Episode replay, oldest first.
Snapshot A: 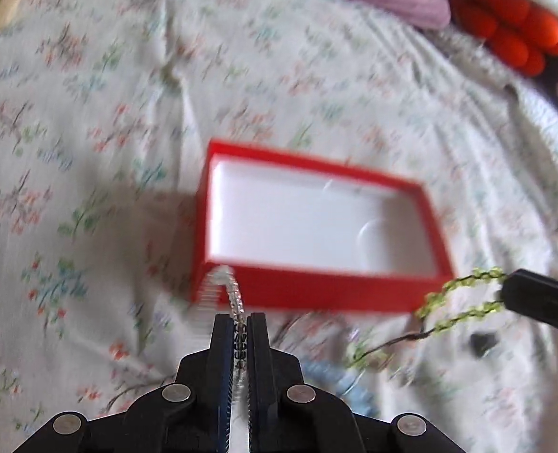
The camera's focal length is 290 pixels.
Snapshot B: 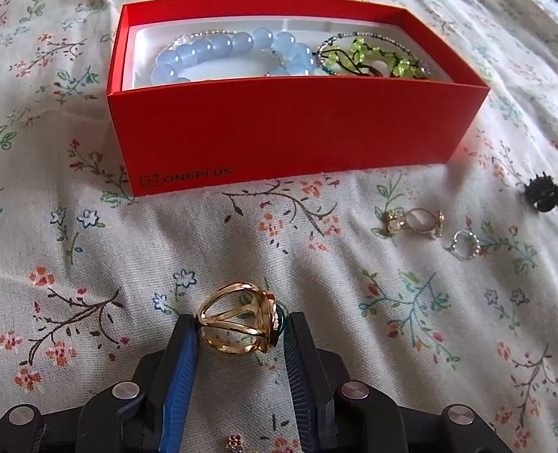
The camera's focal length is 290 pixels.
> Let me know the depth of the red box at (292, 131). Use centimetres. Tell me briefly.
The red box at (292, 131) sits about 13.9 cm away.
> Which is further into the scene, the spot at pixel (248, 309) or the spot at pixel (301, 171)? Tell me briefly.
The spot at pixel (301, 171) is further away.
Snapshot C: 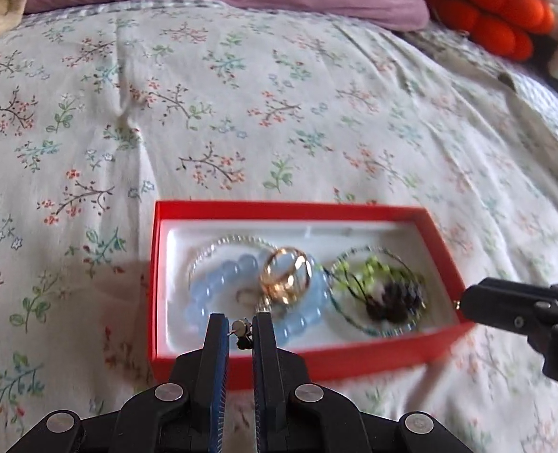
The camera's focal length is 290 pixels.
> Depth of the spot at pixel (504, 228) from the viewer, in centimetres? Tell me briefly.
Roughly 30.5 cm from the viewpoint.
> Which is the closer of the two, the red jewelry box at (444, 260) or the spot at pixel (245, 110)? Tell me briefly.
The red jewelry box at (444, 260), it seems.
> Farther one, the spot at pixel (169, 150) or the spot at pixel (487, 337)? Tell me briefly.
The spot at pixel (169, 150) is further away.
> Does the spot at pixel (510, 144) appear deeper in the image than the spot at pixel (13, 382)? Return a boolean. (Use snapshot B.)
true
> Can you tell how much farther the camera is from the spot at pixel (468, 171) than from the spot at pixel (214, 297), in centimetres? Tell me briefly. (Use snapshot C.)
17.5 cm behind.
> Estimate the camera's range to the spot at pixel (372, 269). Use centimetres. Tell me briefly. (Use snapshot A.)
It's about 23.2 cm away.
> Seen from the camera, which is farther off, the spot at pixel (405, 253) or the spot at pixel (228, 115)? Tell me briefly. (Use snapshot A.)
That's the spot at pixel (228, 115).
